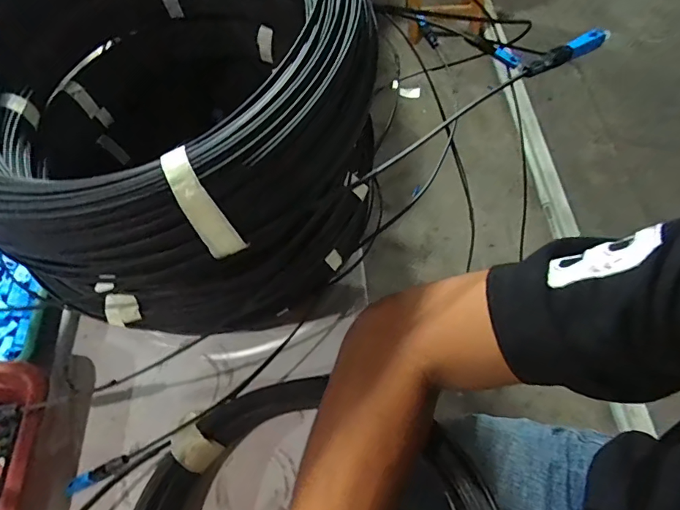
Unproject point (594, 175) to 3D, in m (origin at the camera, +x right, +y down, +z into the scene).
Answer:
(0.773, -0.241, 1.395)

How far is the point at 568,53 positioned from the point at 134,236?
0.907ft

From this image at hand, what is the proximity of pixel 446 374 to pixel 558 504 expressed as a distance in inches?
11.26

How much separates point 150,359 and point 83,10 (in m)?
0.310

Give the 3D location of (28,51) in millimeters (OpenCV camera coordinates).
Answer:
(-243, -158, 358)

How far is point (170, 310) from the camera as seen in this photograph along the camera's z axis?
323 millimetres

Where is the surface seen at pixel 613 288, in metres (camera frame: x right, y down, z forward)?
(0.142, 0.017, 0.240)

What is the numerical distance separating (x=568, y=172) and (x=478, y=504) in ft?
4.336

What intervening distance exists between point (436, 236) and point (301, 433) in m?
1.036

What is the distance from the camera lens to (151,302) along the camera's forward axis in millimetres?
317

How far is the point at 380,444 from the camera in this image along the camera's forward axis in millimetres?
287

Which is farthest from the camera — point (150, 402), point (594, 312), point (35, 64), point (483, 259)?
point (483, 259)

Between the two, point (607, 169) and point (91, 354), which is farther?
point (607, 169)

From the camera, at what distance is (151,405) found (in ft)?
1.360

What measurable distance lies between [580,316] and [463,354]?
0.236 ft

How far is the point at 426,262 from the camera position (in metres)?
1.309

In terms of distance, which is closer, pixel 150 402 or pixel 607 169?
pixel 150 402

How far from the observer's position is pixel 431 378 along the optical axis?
29.7cm

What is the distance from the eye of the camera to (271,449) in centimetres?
38.4

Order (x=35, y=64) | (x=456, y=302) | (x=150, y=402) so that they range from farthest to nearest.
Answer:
(x=150, y=402) > (x=35, y=64) > (x=456, y=302)

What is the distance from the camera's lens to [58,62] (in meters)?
0.380

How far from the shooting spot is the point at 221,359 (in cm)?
43.0

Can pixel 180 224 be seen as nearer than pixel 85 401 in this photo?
Yes
